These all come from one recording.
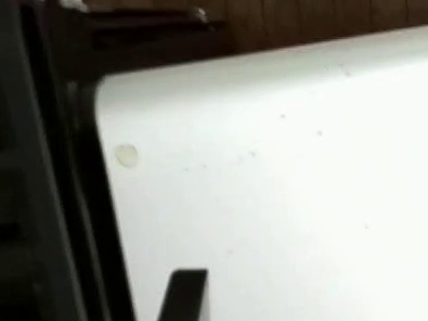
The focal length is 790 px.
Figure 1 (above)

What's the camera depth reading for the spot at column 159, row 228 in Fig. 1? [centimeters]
44.8 cm
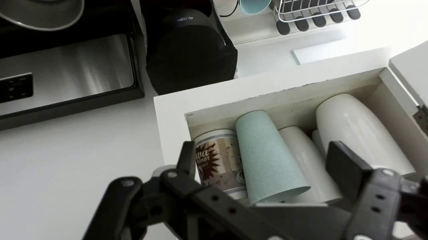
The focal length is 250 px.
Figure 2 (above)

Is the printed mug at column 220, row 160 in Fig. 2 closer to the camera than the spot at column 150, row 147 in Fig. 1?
yes
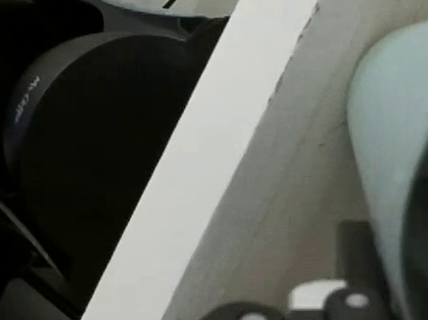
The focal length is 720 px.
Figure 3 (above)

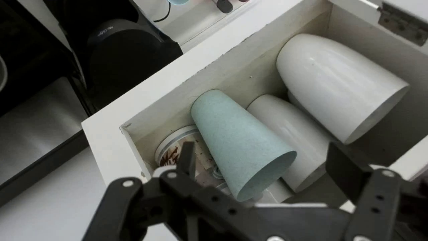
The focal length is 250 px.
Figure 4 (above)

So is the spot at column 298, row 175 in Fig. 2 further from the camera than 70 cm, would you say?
no
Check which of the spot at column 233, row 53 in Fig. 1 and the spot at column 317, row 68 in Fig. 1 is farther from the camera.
the spot at column 233, row 53 in Fig. 1
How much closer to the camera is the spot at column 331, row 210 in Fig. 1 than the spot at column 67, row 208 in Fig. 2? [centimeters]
13.9 cm
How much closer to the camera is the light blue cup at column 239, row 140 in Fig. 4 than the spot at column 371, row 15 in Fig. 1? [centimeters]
106.4 cm
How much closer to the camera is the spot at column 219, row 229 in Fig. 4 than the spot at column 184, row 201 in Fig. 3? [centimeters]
15.5 cm
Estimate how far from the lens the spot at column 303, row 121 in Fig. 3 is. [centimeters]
23.6 cm
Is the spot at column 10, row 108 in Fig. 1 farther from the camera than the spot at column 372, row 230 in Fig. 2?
yes
